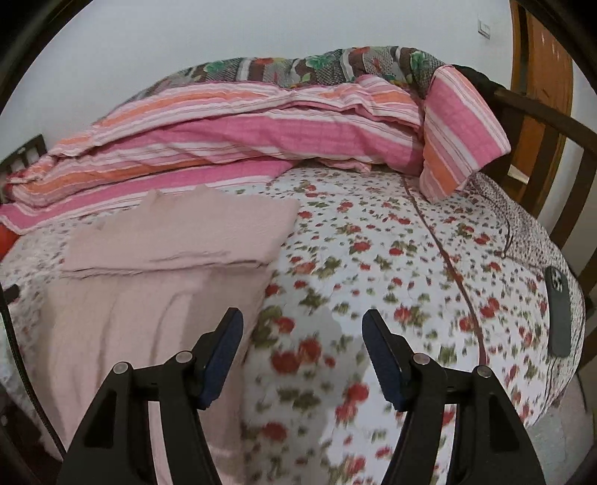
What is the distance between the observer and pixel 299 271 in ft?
0.797

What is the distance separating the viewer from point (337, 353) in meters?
0.171

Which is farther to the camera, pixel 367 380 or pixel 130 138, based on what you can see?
pixel 130 138

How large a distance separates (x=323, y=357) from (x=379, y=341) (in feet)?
0.306

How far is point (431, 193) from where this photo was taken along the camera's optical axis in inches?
15.27

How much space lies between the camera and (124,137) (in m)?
0.375

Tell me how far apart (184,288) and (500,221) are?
52.3 centimetres

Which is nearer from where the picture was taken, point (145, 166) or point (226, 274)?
point (226, 274)

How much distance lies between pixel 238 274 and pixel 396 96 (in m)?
0.489

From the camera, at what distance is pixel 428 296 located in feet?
0.696

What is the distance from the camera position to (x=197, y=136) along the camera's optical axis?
1.322 ft

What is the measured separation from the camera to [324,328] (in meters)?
0.188

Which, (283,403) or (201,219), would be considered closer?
(283,403)

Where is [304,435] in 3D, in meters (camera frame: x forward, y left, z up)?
(0.134, -0.001, -0.137)

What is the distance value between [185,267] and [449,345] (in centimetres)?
27.7

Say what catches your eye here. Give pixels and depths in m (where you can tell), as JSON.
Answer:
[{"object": "dark phone", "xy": [560, 312]}, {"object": "pink garment", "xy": [149, 299], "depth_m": 0.198}, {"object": "floral bedsheet", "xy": [373, 254], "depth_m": 0.264}, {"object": "multicoloured patterned blanket", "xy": [317, 65], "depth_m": 0.442}]

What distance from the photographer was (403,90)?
1.321 feet

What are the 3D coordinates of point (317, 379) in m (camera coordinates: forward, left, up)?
(0.160, -0.011, -0.097)
